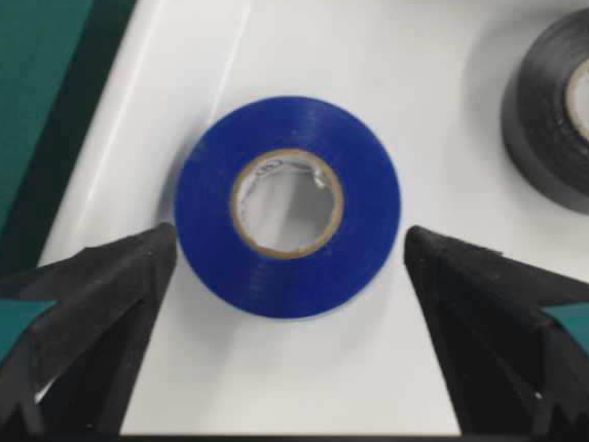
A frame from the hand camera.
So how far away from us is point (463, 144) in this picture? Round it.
24 cm
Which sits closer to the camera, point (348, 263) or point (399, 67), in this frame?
Point (348, 263)
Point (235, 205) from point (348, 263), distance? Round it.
4 cm
